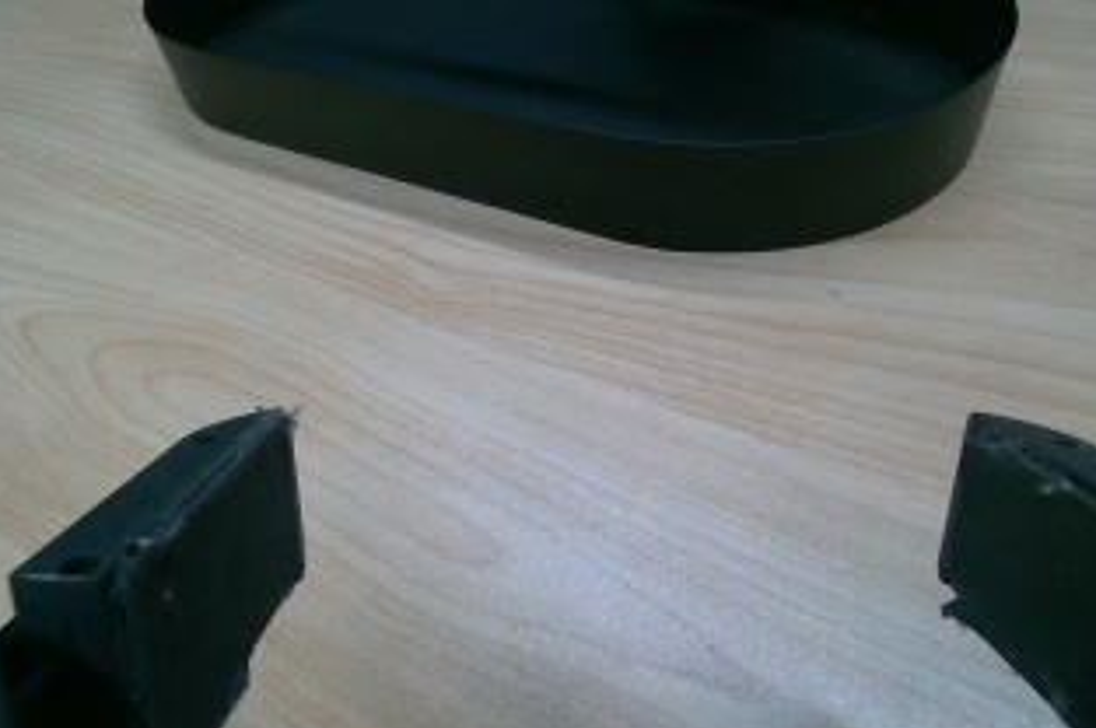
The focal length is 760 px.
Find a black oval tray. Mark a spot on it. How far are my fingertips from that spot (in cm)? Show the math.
Where the fingertips would meet: at (619, 464), depth ≈ 11.2 cm
Black oval tray: at (600, 78), depth ≈ 25.6 cm
Ahead = object depth - fingertip depth = 25.6 - 11.2 = 14.4 cm
Right of the fingertips ≈ 0.5 cm
Down from the fingertips ≈ -12.2 cm
Distance = √(ahead² + right² + down²) = √(14.4² + 0.5² + (-12.2)²) = 18.9 cm
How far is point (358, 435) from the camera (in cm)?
16.4
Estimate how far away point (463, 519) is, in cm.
14.7
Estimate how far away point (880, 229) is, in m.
0.193
